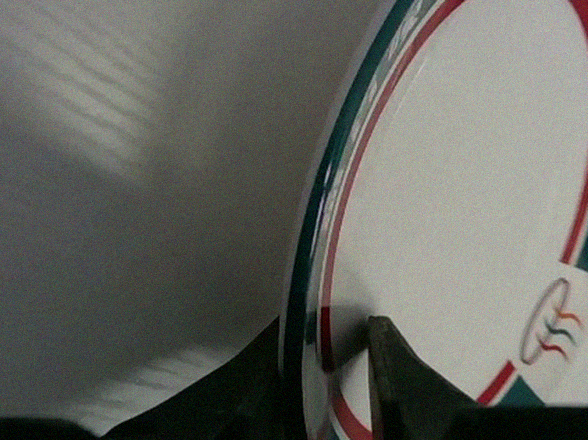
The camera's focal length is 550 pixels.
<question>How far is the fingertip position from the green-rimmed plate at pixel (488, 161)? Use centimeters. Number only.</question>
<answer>7.6</answer>
